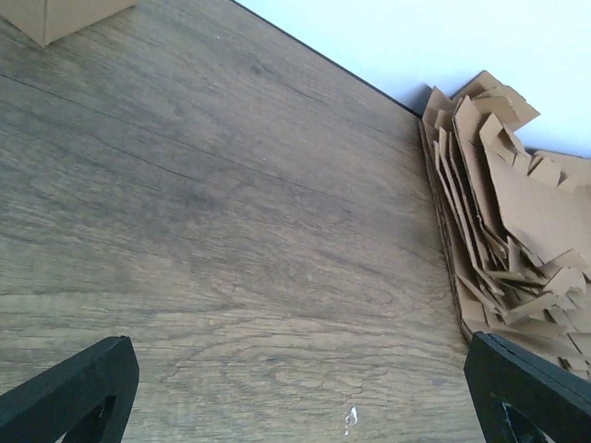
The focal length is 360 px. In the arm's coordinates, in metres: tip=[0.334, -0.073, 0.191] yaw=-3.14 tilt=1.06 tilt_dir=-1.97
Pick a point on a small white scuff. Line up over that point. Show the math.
Small white scuff: pixel (352, 417)
Where the gripper would land: (138, 392)
Offset right in the picture ≈ 0.179 m
Offset up in the picture ≈ -0.014 m
Picture right, in the arm's axes = (cos(yaw), sin(yaw)) = (cos(-3.14), sin(-3.14)) = (-1.000, -0.002)
Picture up, in the arm's axes = (-sin(yaw), cos(yaw)) = (0.002, -1.000)
Move = offset right × picture right + offset up × picture up = 0.179 × (-1.000, -0.002) + (-0.014) × (0.002, -1.000) = (-0.179, 0.014) m
New position = tip + move = (0.334, -0.073) + (-0.179, 0.014) = (0.155, -0.059) m
Length of the move = √((-0.179)² + 0.014²) = 0.180 m
Lined up before the move (within 0.02 m)? 0.180 ≥ 0.02, so no
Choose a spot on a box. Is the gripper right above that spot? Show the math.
Box: pixel (46, 20)
Where the gripper would land: (138, 392)
Offset right in the picture ≈ -0.118 m
Offset up in the picture ≈ 0.238 m
Picture right, in the arm's axes = (cos(yaw), sin(yaw)) = (cos(-3.14), sin(-3.14)) = (-1.000, -0.002)
Picture up, in the arm's axes = (-sin(yaw), cos(yaw)) = (0.002, -1.000)
Move = offset right × picture right + offset up × picture up = -0.118 × (-1.000, -0.002) + 0.238 × (0.002, -1.000) = (0.118, -0.238) m
New position = tip + move = (0.334, -0.073) + (0.118, -0.238) = (0.452, -0.311) m
Length of the move = √(0.118² + (-0.238)²) = 0.266 m
Lined up (within 0.02 m)? 0.266 ≥ 0.02, so no
